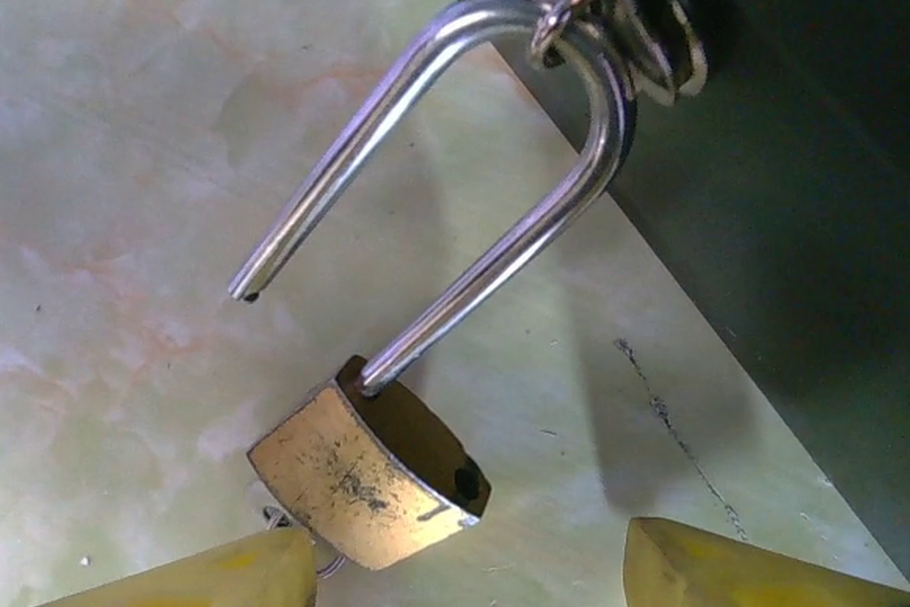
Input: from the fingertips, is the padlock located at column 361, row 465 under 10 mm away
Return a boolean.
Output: false
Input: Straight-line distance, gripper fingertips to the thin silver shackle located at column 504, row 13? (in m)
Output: 0.074 m
